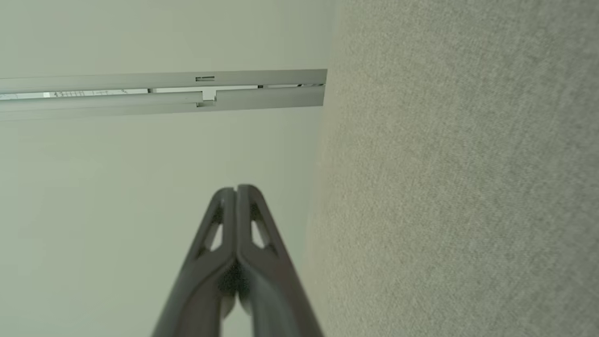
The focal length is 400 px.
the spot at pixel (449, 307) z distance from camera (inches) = 9
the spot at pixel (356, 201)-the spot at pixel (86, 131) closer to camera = spot at pixel (356, 201)
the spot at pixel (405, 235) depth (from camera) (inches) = 10
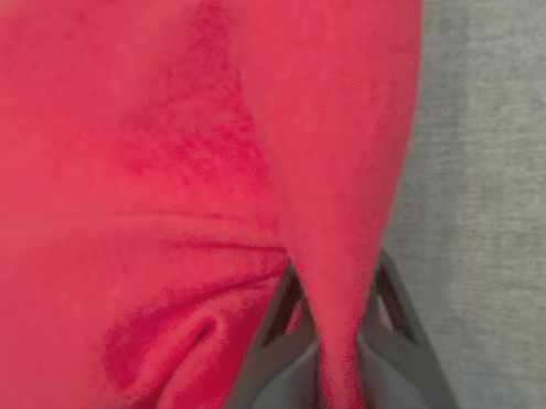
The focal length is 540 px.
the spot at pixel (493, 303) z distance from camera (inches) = 4
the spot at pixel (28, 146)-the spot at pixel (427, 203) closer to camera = spot at pixel (427, 203)
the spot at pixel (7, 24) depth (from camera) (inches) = 6
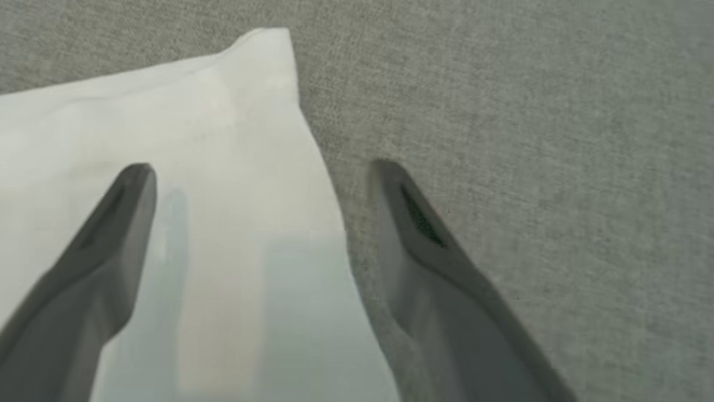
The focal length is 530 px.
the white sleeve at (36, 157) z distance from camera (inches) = 5
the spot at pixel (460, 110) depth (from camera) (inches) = 6
